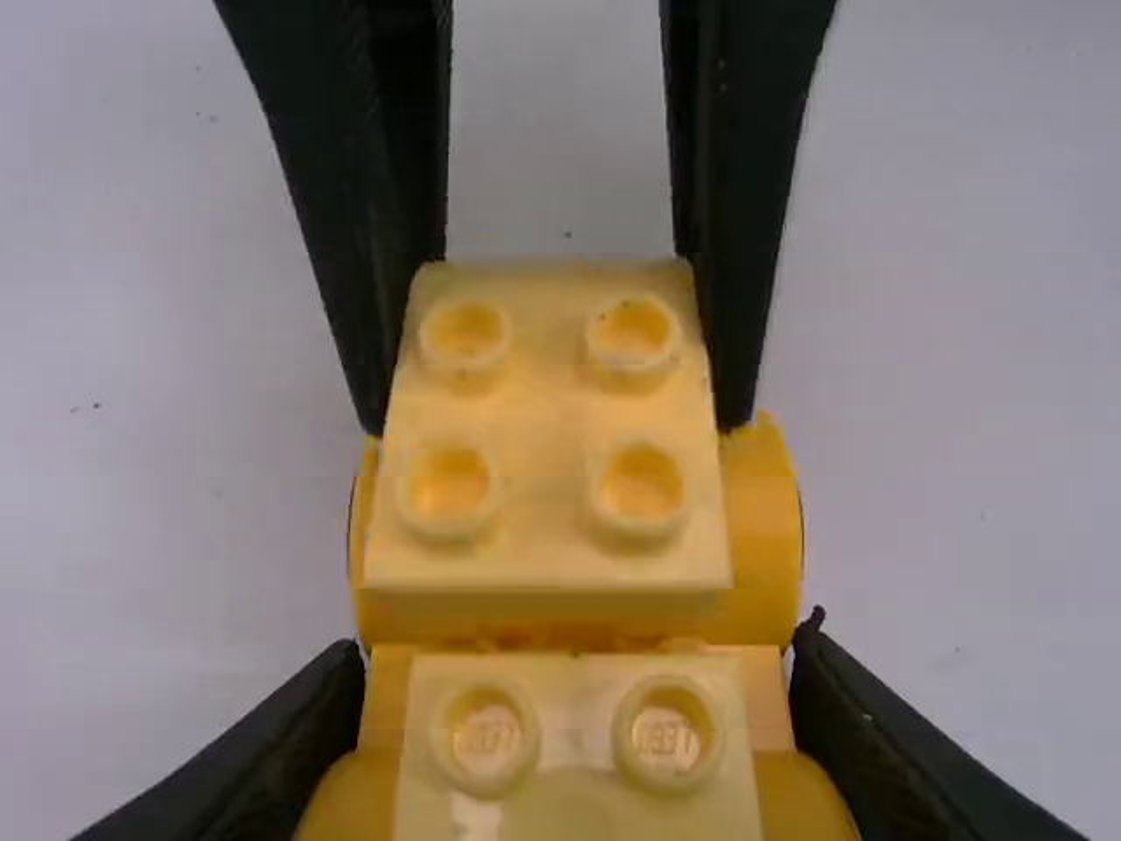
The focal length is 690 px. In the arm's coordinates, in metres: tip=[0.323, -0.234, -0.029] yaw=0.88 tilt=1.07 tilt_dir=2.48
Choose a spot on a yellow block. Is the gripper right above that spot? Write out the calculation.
Yellow block: pixel (550, 494)
Where the gripper would land: (578, 675)
Offset right in the picture ≈ -0.001 m
Offset up in the picture ≈ 0.007 m
Picture right, in the arm's axes = (cos(yaw), sin(yaw)) = (cos(0.88), sin(0.88)) = (0.637, 0.771)
Picture up, in the arm's axes = (-sin(yaw), cos(yaw)) = (-0.771, 0.637)
Move = offset right · picture right + offset up · picture up = -0.001 · (0.637, 0.771) + 0.007 · (-0.771, 0.637) = (-0.006, 0.004) m
Goal = tip + move = (0.323, -0.234) + (-0.006, 0.004) = (0.317, -0.230) m
Distance to move = √((-0.006)² + 0.004²) = 0.007 m
Lined up (within 0.02 m)? 0.007 < 0.02, so yes
